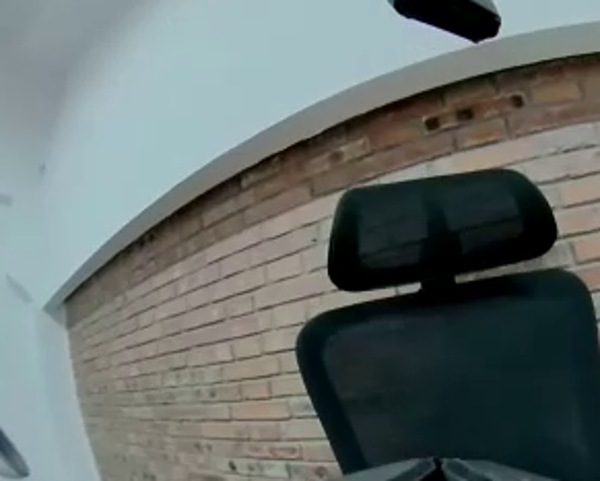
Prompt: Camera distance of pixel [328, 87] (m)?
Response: 0.659 metres

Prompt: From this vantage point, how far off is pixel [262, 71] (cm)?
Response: 80.2 centimetres

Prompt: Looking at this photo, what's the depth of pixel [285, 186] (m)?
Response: 0.860 metres

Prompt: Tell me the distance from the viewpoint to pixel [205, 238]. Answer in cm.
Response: 103.1 centimetres

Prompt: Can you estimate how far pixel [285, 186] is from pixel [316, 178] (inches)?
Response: 3.8 inches

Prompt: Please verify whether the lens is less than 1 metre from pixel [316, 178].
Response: yes

